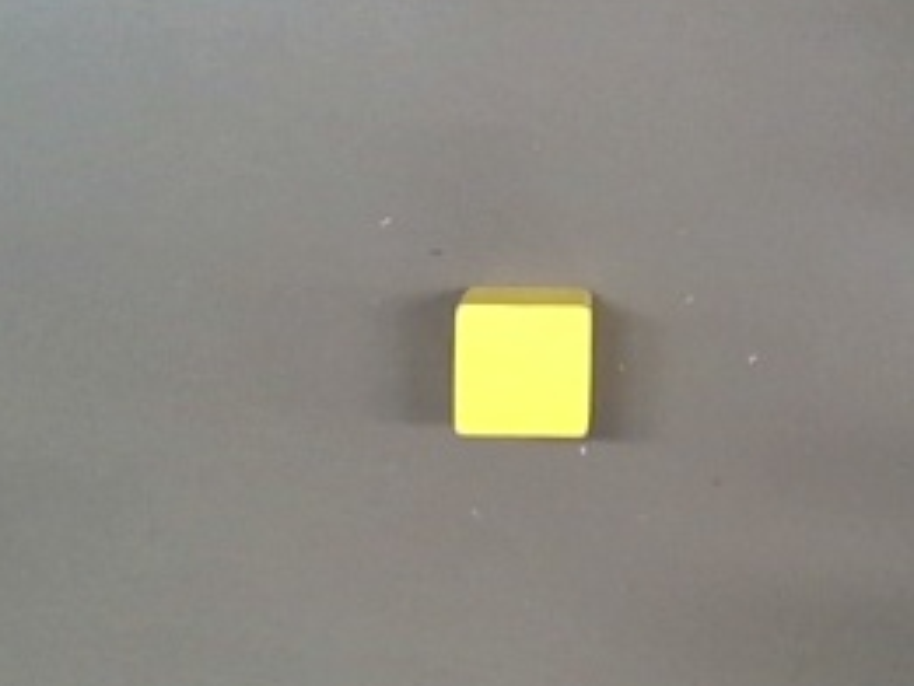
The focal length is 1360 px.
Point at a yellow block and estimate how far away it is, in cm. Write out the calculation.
Pixel: (523, 334)
Opposite edges: (521, 288), (521, 435)
Size in the image = 435 − 288 = 147 px
Physical size ≈ 5.5 cm
Depth = focal length × physical size ÷ size in the image = 1360 × 5.5 ÷ 147 = 50.9 cm
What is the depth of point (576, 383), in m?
0.508
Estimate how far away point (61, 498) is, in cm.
55.7
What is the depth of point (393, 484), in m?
0.556
